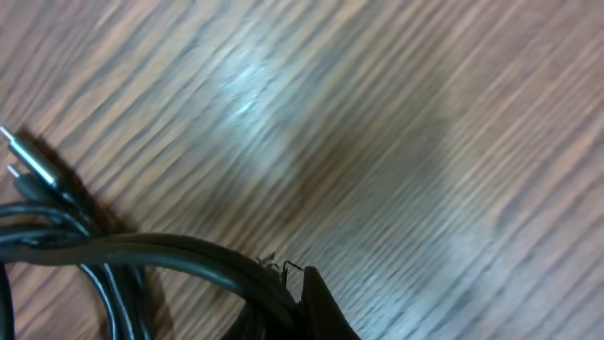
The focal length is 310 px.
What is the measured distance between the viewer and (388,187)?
12.2 centimetres

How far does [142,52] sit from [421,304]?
0.151 meters

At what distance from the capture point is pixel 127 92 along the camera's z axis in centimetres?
11.9

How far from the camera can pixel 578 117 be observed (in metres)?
0.117

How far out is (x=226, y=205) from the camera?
12.4 centimetres

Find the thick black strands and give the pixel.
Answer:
(142, 249)

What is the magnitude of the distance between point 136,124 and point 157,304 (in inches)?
2.98

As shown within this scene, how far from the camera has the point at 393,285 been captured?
4.99 inches

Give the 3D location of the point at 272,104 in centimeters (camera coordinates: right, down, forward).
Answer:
(-1.0, -2.5, 11.8)

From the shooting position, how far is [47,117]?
120 mm

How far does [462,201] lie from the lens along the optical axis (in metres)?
0.122

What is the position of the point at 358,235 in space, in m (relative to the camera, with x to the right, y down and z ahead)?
(0.024, 0.027, 0.124)

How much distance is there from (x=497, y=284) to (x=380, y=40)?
0.110m

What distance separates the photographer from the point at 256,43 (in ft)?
0.380

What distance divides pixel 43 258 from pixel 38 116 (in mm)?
55
